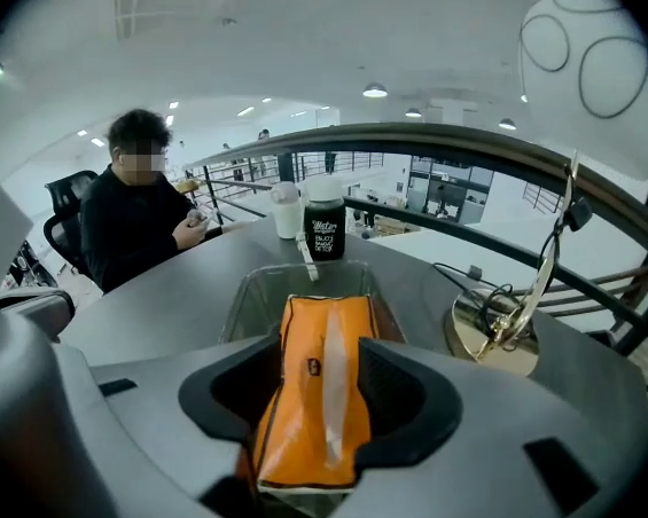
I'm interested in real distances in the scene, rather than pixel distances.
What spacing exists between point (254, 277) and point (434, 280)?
30.1cm

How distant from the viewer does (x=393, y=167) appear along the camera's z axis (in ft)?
18.860

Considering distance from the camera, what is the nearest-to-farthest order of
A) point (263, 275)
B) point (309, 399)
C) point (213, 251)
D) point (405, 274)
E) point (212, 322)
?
point (309, 399)
point (263, 275)
point (212, 322)
point (405, 274)
point (213, 251)

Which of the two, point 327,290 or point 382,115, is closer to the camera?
point 327,290

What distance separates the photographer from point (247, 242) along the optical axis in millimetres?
427

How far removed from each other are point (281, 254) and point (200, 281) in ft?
0.594

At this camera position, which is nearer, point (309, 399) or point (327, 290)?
point (309, 399)

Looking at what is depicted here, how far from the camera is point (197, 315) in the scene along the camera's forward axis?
0.789 ft

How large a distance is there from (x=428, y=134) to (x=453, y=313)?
34.9 centimetres

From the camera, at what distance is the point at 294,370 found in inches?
4.24

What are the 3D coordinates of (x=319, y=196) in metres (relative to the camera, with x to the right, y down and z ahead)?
(-0.008, -0.105, 0.281)

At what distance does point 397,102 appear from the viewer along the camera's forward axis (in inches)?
158.02

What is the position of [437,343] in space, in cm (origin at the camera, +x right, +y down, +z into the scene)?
(15.2, 11.3, 19.6)

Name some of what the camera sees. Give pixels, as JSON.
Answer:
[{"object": "clear plastic holder", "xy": [244, 295]}, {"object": "pack", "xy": [320, 366]}]

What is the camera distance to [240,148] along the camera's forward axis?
796mm

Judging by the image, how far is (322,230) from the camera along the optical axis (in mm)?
305

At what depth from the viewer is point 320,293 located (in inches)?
7.71

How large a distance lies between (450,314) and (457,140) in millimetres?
326
